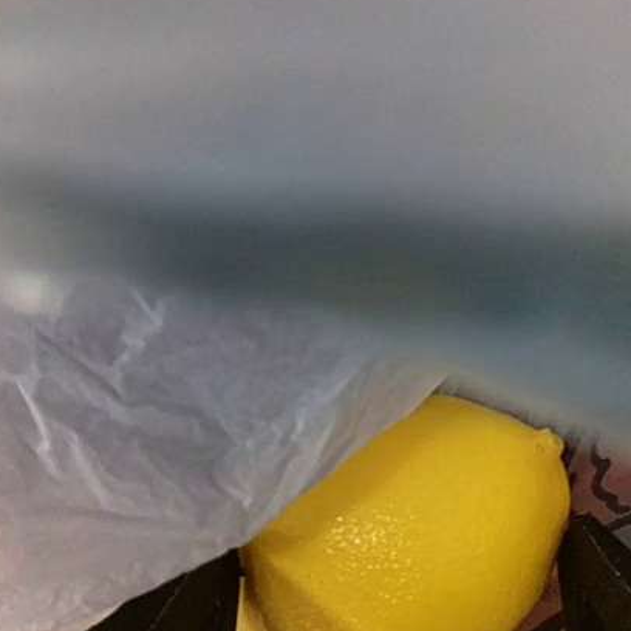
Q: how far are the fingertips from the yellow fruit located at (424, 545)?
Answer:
17 mm
